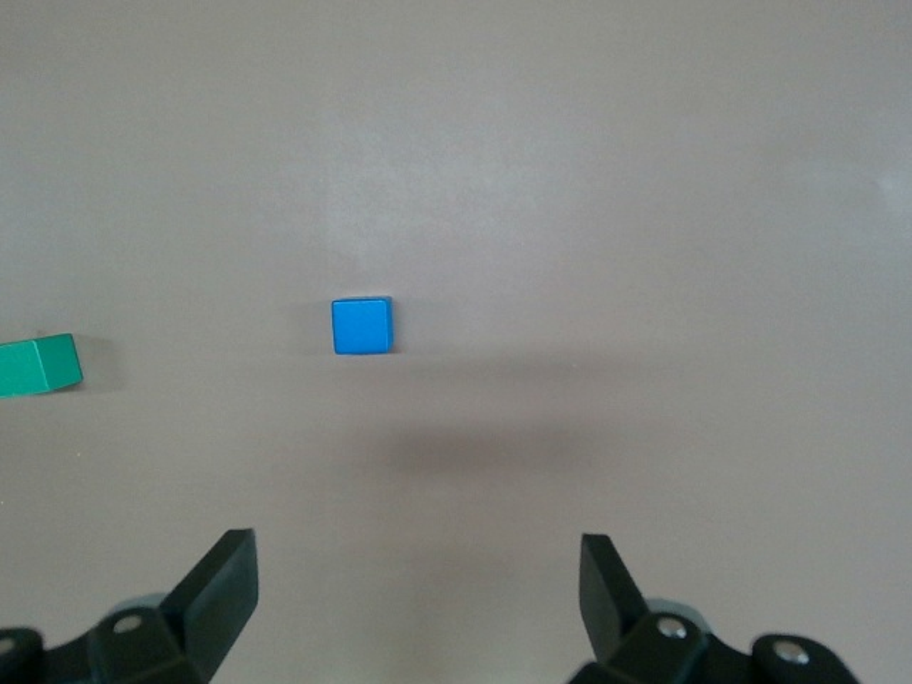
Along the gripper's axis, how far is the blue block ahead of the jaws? Approx. 34.3 cm.
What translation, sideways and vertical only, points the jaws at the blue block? 7.4 cm to the left and 3.9 cm up, roughly.
